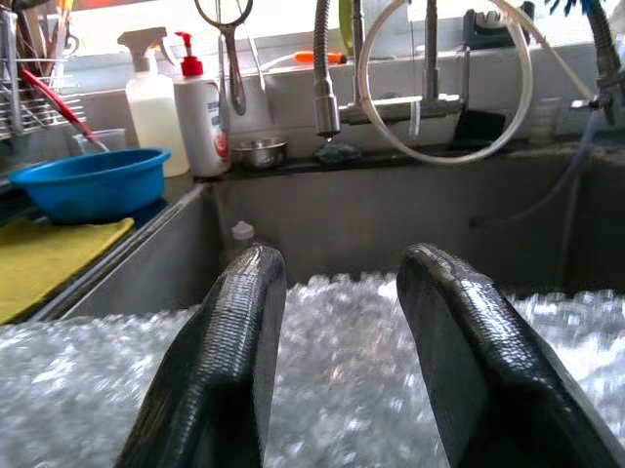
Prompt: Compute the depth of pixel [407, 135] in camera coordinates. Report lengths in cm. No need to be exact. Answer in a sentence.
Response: Looking through the camera, pixel [407, 135] is about 56 centimetres away.

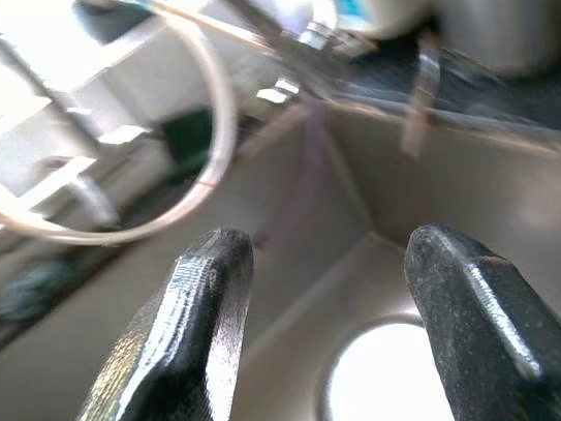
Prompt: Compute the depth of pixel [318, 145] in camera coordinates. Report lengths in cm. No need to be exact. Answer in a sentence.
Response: Looking through the camera, pixel [318, 145] is about 48 centimetres away.

